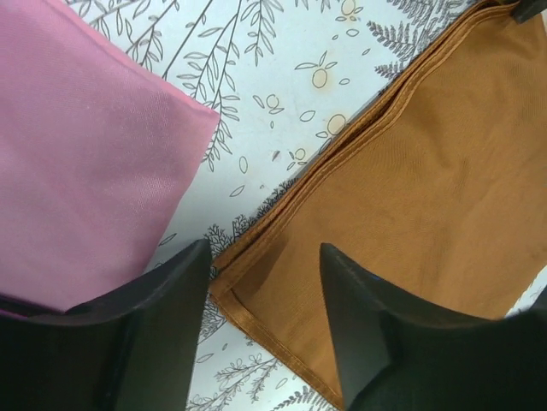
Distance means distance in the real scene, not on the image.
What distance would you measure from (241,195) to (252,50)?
0.200 feet

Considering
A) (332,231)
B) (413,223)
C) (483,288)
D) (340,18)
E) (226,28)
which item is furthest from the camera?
(483,288)

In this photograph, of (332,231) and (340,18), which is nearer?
(340,18)

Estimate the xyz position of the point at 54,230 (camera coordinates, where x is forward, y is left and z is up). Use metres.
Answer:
(0.113, 0.072, -0.008)

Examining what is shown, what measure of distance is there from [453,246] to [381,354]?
0.638 feet

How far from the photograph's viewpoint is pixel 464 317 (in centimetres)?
7.2

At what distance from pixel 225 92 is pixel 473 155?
0.172m

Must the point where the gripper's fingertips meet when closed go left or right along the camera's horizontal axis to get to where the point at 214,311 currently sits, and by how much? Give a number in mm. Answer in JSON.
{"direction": "left", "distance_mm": 24}

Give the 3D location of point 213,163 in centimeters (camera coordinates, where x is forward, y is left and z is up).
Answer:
(14.2, 2.3, 1.9)

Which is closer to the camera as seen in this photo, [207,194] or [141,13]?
[141,13]

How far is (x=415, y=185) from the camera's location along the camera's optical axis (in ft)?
0.660

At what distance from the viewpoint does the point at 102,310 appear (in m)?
0.073

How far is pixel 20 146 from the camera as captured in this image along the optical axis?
98 millimetres

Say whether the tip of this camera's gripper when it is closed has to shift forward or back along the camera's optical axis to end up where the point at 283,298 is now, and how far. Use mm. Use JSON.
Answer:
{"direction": "forward", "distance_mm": 31}

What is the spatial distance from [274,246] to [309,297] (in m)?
0.042

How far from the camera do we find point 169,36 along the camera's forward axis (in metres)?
0.121

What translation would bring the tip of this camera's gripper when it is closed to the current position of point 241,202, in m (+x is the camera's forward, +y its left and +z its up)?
(0.005, 0.010, 0.021)

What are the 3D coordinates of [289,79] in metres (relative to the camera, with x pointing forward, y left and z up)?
(0.147, -0.010, 0.057)

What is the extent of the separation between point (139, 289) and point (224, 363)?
107mm

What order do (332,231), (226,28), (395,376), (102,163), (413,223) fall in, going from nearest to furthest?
(395,376), (102,163), (226,28), (332,231), (413,223)

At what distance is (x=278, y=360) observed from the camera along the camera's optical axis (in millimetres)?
195

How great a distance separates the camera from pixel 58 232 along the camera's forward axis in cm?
11.3

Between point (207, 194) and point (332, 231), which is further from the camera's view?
point (332, 231)

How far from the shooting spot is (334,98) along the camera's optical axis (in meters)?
0.160

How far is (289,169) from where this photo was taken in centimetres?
16.0

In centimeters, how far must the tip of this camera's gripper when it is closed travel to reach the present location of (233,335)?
5.6

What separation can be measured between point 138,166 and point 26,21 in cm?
4.5
